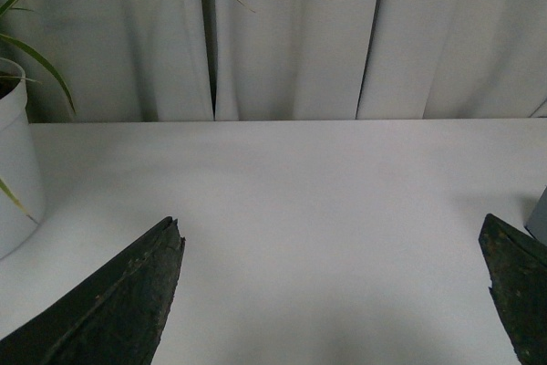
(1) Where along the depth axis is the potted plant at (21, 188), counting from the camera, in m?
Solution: 0.309 metres
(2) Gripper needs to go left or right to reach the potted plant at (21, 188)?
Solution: left
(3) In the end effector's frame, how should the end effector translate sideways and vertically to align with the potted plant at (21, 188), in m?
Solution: left by 0.242 metres, down by 0.109 metres
